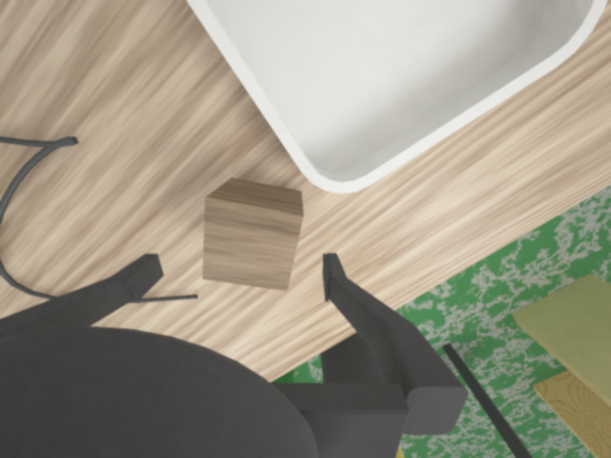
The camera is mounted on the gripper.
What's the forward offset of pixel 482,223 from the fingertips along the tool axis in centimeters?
8.2 centimetres
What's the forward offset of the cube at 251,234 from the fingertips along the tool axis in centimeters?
2.0 centimetres
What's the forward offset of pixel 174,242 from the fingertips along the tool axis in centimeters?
6.9 centimetres
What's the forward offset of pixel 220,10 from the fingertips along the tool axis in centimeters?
6.8 centimetres
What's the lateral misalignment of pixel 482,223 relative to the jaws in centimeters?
18.0 centimetres right
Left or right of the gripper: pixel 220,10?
left
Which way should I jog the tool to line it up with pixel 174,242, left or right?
left
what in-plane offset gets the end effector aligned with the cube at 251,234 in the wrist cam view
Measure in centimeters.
0.1 centimetres right, 0.8 centimetres up
